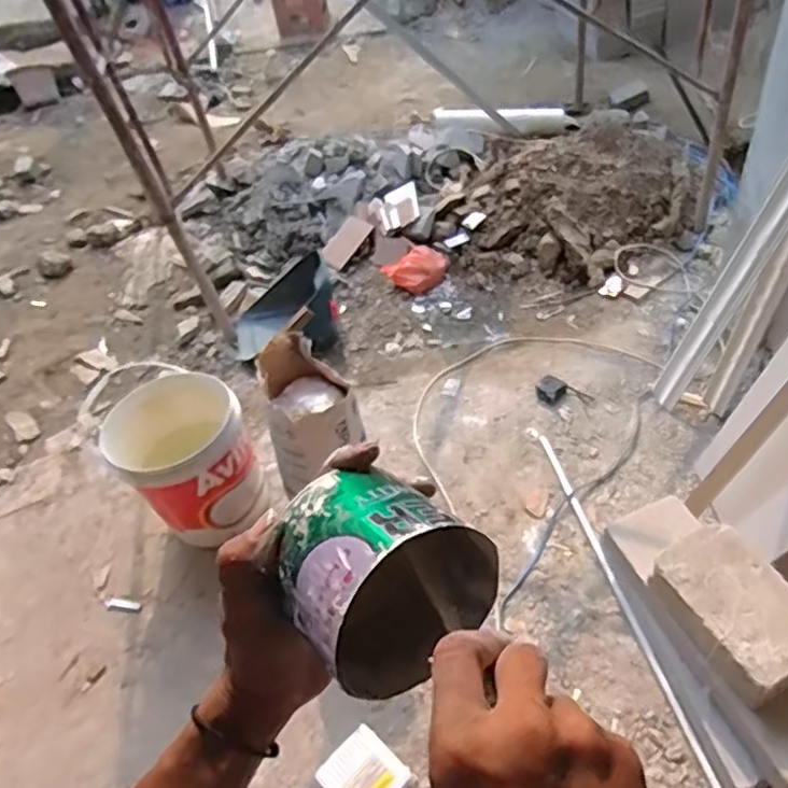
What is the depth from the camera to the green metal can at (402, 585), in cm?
36.4
